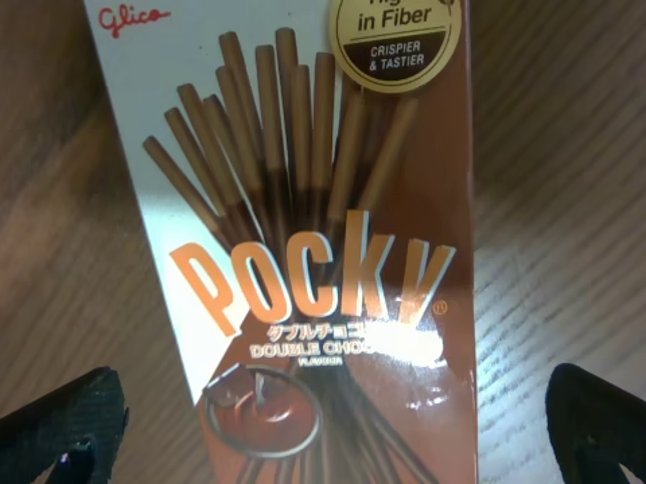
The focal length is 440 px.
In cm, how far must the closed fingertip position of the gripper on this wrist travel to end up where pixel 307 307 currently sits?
2.2

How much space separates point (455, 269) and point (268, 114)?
0.053 meters

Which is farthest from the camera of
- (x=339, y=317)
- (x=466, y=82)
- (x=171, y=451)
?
(x=171, y=451)

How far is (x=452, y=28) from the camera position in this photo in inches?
3.19

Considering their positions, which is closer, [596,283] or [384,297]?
[384,297]

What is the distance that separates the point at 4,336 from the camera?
146mm

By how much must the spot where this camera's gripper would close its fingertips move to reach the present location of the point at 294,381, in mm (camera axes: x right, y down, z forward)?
(-8, 2, 18)

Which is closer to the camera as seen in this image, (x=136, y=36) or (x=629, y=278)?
(x=136, y=36)

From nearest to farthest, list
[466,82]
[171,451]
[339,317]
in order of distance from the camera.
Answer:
1. [466,82]
2. [339,317]
3. [171,451]

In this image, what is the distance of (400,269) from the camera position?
9.8cm

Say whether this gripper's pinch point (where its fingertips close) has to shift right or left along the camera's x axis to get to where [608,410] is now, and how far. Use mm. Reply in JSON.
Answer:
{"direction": "right", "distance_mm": 48}

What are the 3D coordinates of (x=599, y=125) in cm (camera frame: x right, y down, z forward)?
(7.0, -2.9, 10.8)

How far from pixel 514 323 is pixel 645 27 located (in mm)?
82

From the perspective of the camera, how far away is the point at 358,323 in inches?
4.11

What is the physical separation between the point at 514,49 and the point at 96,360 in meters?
0.155

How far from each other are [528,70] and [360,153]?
2.00 inches

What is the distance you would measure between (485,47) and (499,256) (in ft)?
0.180

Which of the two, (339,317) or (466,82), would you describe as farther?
(339,317)

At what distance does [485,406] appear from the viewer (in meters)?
0.139

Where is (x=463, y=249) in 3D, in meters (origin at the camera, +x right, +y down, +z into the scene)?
(0.031, 0.002, 0.096)

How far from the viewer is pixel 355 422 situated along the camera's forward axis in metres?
0.116

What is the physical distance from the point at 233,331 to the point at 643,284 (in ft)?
0.373

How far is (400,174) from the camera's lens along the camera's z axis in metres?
0.091

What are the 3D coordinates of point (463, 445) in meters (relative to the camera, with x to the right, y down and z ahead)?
(0.037, 0.054, 0.115)

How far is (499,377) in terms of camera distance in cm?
13.5

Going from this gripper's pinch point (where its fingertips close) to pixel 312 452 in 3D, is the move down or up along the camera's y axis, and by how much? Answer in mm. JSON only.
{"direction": "down", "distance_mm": 24}

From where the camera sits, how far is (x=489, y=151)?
0.112 meters
